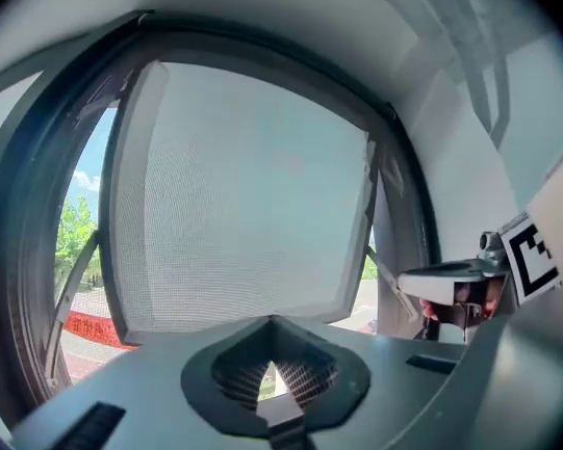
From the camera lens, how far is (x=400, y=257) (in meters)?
0.460

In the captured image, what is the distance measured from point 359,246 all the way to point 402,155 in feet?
1.197

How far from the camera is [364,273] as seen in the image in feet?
1.913

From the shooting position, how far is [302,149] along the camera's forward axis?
1.476 ft

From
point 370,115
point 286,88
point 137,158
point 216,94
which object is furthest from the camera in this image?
point 370,115

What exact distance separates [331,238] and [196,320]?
48.8 centimetres

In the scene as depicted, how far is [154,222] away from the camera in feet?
0.982

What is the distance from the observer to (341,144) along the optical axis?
1.690ft

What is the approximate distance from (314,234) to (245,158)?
30.3 cm

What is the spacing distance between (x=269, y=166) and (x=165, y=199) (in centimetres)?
26.9

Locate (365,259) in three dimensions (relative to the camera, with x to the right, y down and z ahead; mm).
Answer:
(325, 129, 560)

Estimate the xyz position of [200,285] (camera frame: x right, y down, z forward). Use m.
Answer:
(-0.207, 0.154, 0.356)

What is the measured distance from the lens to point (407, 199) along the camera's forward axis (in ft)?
1.439

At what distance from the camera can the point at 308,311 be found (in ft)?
1.692

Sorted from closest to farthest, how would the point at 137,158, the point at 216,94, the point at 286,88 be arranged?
the point at 137,158, the point at 216,94, the point at 286,88

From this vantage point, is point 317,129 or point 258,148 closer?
point 258,148

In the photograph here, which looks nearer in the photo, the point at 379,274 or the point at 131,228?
the point at 131,228

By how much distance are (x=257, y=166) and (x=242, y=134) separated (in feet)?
0.307

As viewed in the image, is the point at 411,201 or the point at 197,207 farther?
the point at 411,201

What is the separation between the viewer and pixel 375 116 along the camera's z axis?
0.466 metres

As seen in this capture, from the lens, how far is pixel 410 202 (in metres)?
0.426

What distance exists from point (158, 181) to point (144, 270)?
0.713 feet

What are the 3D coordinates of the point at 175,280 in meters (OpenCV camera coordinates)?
(-0.262, 0.136, 0.328)
